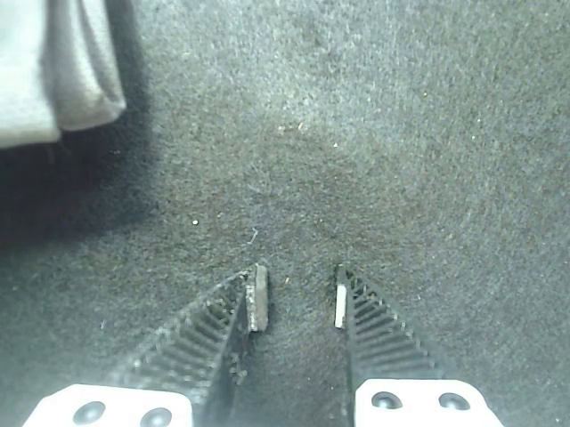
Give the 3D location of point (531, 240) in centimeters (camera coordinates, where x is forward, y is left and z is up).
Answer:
(14.8, -9.2, -1.2)

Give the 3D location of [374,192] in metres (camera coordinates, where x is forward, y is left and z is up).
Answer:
(0.142, -0.033, 0.005)

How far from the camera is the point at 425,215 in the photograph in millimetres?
144

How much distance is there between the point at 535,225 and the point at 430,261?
0.041 m

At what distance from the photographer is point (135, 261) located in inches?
5.39

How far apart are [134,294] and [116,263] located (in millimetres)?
12

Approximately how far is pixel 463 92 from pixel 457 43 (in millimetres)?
17

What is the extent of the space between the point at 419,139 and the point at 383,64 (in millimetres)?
29

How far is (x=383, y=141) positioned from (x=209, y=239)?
0.226 feet

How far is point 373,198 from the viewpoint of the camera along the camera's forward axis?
0.142 metres

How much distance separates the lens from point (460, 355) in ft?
0.491

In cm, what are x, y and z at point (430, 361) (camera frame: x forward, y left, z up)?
(9.7, -3.6, -3.7)

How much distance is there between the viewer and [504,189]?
0.146 metres

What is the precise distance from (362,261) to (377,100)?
5.6 centimetres

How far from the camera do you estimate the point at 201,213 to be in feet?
0.452

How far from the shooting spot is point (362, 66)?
13.8 cm

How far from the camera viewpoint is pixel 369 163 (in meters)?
0.141

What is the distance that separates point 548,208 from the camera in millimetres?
148
